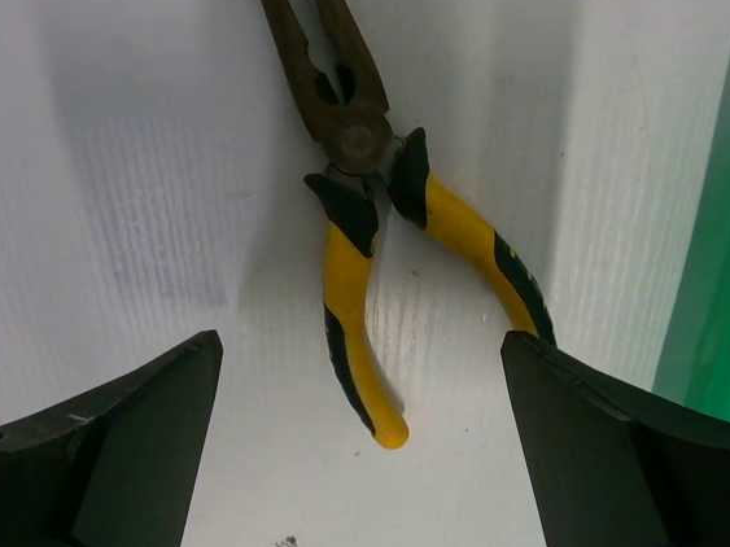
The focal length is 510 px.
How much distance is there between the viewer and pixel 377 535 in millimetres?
207

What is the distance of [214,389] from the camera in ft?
0.484

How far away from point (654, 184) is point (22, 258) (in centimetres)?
19.0

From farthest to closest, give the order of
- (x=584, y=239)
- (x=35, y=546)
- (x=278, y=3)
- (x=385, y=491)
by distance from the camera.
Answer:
(x=385, y=491)
(x=584, y=239)
(x=278, y=3)
(x=35, y=546)

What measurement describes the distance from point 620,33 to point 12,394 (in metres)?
0.219

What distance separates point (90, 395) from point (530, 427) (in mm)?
100

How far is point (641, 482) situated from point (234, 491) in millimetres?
158

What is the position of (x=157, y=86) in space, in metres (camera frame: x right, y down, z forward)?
(-0.055, -0.050, 0.133)

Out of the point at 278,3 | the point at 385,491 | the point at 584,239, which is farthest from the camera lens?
the point at 385,491

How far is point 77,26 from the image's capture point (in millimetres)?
127

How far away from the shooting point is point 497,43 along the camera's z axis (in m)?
0.132

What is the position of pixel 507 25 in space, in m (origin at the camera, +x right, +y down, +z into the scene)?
(0.037, -0.064, 0.130)

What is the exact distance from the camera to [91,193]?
14.5 cm

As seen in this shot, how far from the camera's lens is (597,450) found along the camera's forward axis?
9.1cm

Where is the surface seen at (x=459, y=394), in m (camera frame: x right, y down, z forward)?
(0.033, 0.042, 0.179)

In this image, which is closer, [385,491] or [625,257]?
[625,257]

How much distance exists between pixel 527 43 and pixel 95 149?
0.120 m

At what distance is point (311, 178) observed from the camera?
0.452ft

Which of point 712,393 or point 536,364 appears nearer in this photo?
point 536,364

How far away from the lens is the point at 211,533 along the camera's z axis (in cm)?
20.3

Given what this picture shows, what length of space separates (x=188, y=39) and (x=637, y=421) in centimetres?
13.1

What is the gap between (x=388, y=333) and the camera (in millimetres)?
167

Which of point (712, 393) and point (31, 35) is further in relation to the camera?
point (712, 393)
